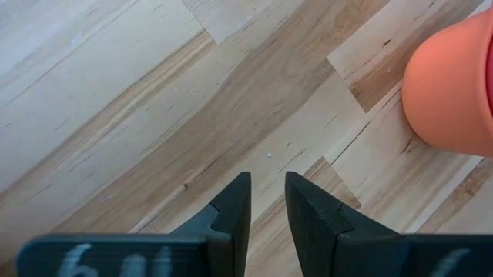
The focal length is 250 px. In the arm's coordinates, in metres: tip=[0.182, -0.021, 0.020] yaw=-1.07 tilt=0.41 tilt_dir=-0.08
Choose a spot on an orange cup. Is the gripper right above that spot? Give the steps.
Orange cup: at (445, 100)
Where the gripper would land: (252, 173)
Offset right in the image ≈ 0.090 m
Offset up in the image ≈ 0.039 m
Image right, in the arm's axes = (cos(yaw), sin(yaw)) = (cos(-1.07), sin(-1.07)) = (0.480, -0.877)
Image up, in the arm's axes = (-sin(yaw), cos(yaw)) = (0.877, 0.480)
Move = offset right × image right + offset up × image up = 0.090 × (0.480, -0.877) + 0.039 × (0.877, 0.480) = (0.077, -0.060) m
Target = tip + move = (0.182, -0.021) + (0.077, -0.060) = (0.259, -0.081) m
Distance to move = √(0.077² + (-0.060)²) = 0.098 m
Lined up (within 0.02 m)? 0.098 ≥ 0.02, so no
